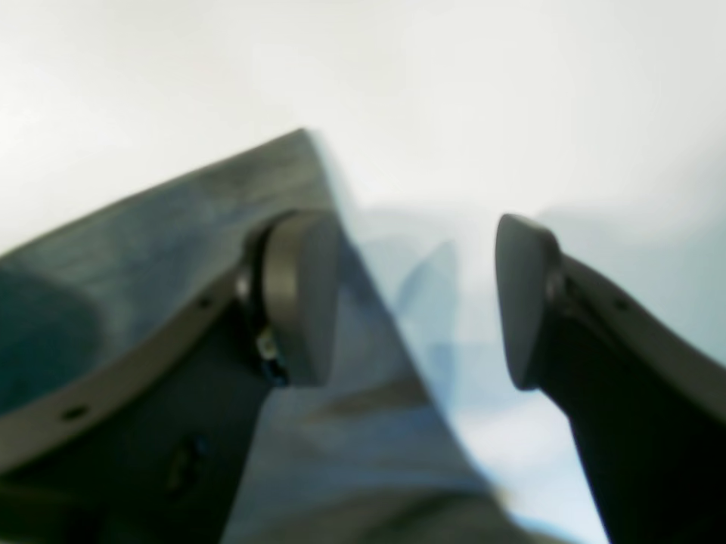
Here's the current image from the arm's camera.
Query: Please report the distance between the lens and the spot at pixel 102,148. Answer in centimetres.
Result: 13.9
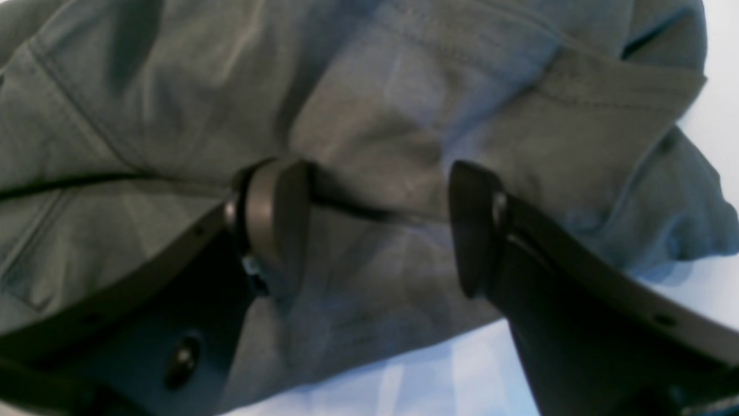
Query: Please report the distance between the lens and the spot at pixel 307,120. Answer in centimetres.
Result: 10.9
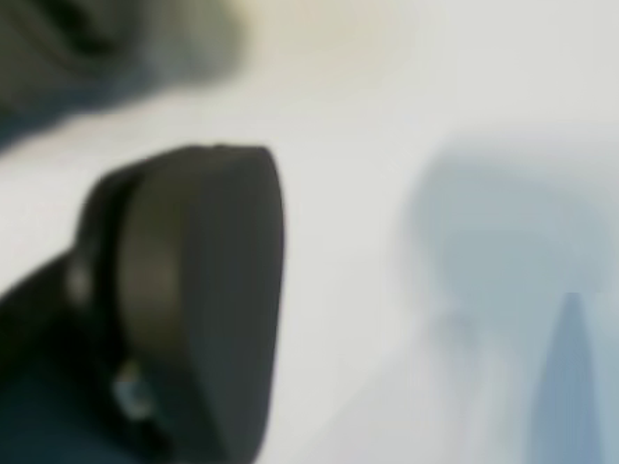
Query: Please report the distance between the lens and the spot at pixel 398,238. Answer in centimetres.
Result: 15.8
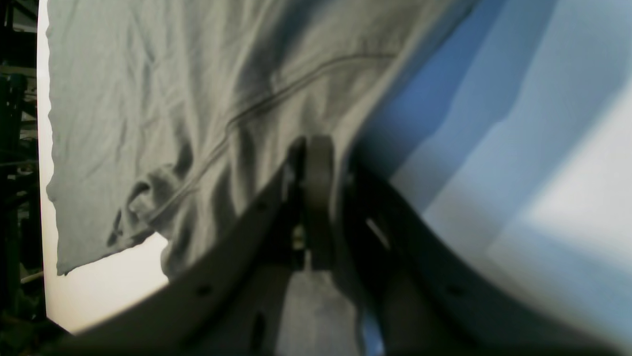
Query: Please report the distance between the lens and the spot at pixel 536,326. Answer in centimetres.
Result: 4.9
